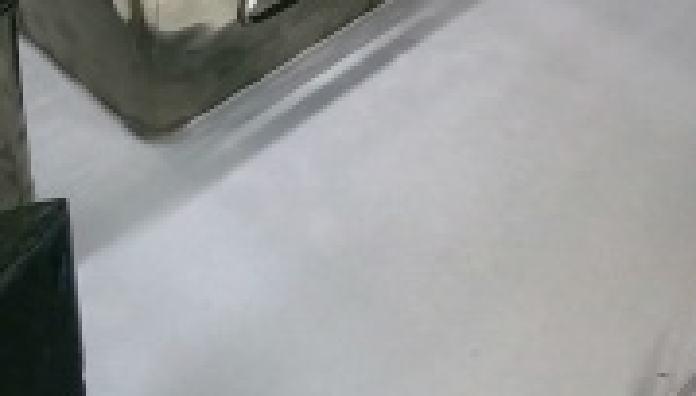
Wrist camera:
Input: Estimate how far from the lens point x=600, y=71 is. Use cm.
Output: 33.5 cm.
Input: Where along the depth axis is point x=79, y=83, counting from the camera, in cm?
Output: 27.5 cm.
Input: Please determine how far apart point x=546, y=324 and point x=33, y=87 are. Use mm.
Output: 179 mm.
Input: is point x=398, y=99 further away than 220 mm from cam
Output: Yes.
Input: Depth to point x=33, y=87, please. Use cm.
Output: 27.3 cm.
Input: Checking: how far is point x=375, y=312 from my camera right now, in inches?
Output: 9.6 in.
